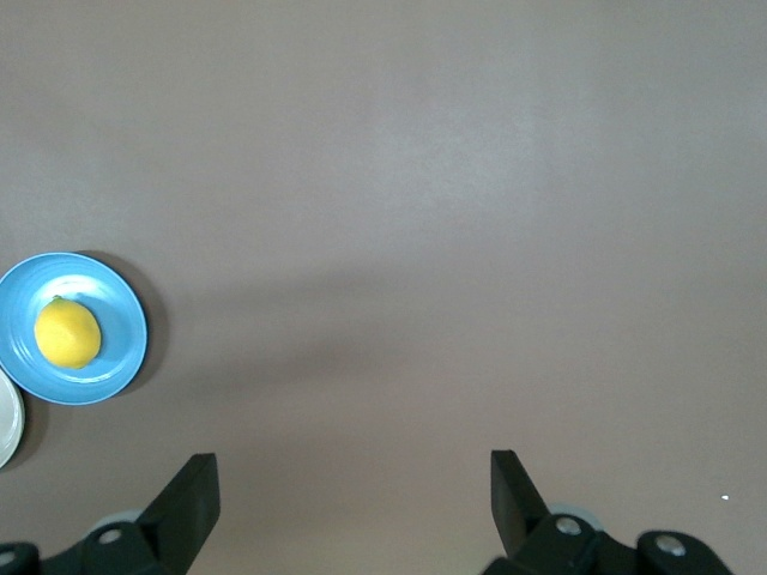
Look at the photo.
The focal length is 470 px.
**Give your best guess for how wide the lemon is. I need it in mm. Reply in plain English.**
Somewhere near 82 millimeters.

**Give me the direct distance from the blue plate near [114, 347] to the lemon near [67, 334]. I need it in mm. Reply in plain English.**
Close to 62 millimeters.

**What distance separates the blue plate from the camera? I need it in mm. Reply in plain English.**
I'd say 593 millimeters.

